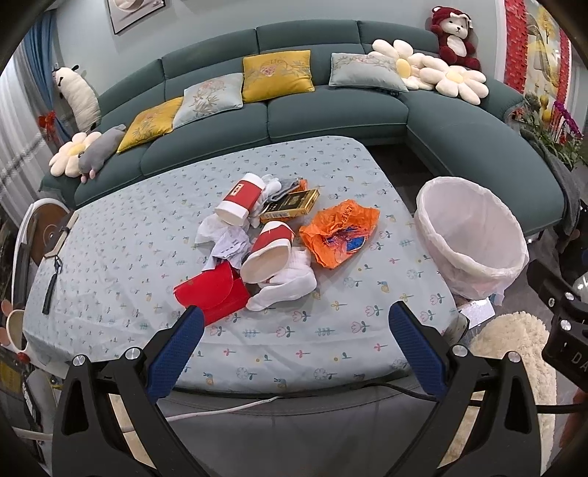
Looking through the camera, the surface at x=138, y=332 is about 11.4 inches away.
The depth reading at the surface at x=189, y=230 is 16.8 inches.
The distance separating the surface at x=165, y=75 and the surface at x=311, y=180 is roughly 61.6 inches.
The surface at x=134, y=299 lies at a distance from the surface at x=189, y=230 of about 7.0 inches.
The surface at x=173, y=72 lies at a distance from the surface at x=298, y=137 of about 45.3 inches.
